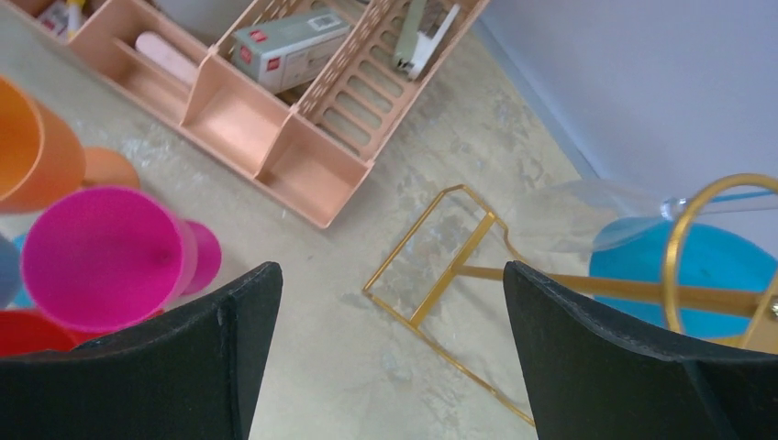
the orange cup at (44,156) distance from fingertips - 0.222m
